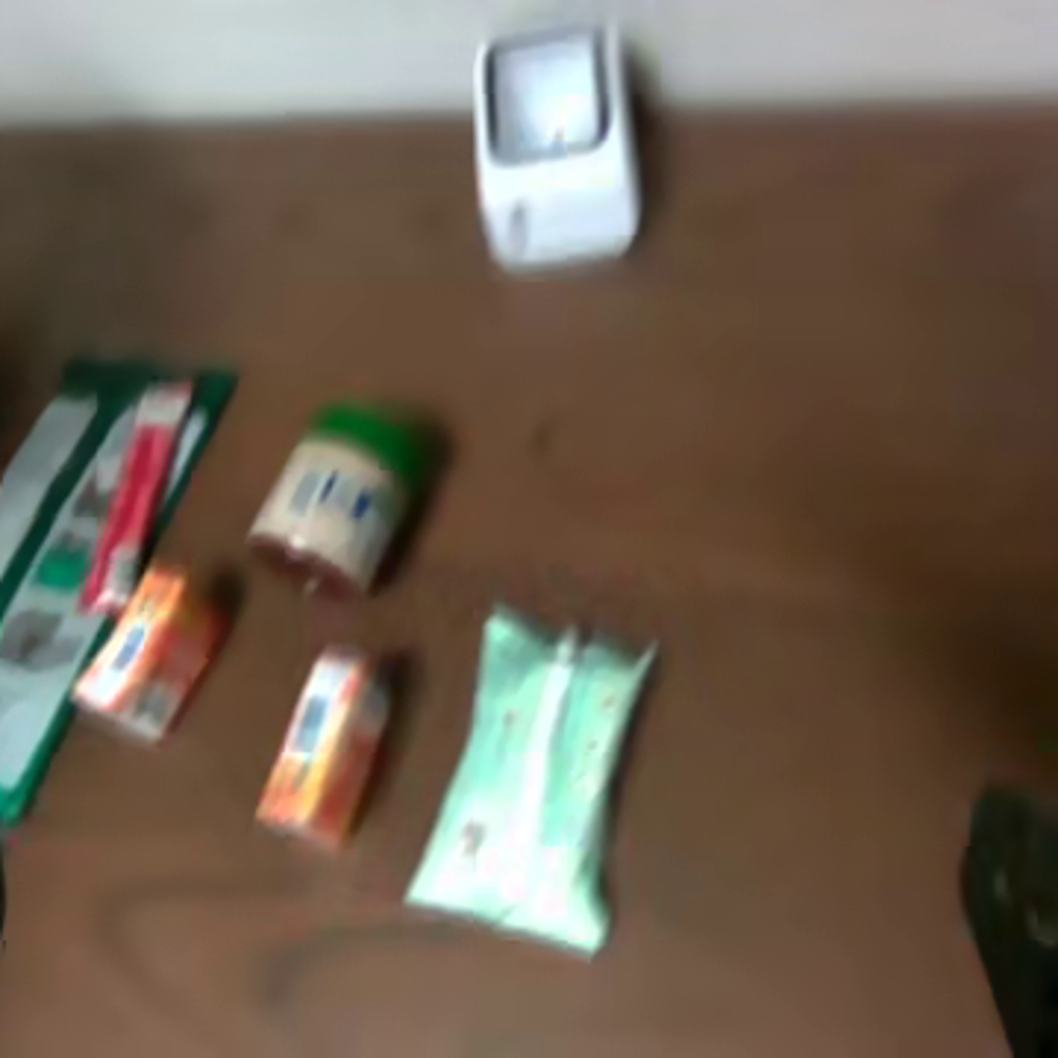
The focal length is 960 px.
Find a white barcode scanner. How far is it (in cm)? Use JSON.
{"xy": [562, 201], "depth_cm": 54.5}
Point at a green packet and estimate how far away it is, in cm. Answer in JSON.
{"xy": [509, 871], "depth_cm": 40.5}
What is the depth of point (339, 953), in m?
0.427
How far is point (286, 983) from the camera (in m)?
0.427
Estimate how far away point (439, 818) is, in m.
0.444
